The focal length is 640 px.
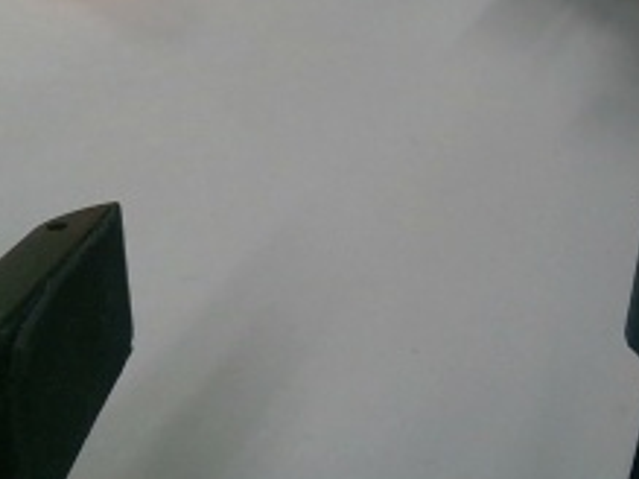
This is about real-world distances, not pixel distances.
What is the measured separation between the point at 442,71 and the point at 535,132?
44mm

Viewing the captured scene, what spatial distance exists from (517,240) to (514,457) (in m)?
0.073

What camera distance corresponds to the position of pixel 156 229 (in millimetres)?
174

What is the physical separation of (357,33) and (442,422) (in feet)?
0.498

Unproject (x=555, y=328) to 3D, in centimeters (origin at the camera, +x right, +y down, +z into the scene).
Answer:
(7.4, 2.8, 19.9)

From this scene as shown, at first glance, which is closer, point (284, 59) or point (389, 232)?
point (389, 232)

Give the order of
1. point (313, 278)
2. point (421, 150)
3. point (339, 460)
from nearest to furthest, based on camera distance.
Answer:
1. point (339, 460)
2. point (313, 278)
3. point (421, 150)

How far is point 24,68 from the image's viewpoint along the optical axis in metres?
0.190

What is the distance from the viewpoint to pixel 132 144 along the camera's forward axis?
7.36 inches

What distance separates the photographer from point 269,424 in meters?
0.155

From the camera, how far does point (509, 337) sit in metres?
0.191

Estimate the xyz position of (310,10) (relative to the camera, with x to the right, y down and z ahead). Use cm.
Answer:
(-0.4, -9.0, 24.6)

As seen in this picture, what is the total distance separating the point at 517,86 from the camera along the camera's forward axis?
0.261 metres

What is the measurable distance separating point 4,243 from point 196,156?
6.0 cm

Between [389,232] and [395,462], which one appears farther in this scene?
[389,232]

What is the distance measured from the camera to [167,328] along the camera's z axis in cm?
16.1

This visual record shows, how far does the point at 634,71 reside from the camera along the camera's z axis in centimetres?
29.4

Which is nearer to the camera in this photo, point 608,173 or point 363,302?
point 363,302

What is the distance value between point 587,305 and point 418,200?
0.213 ft

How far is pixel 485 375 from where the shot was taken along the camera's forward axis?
18.2 cm

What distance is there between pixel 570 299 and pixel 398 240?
2.40 inches

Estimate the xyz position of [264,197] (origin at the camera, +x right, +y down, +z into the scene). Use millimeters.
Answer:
(-17, -13, 192)

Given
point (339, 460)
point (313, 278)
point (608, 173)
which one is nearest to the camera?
point (339, 460)
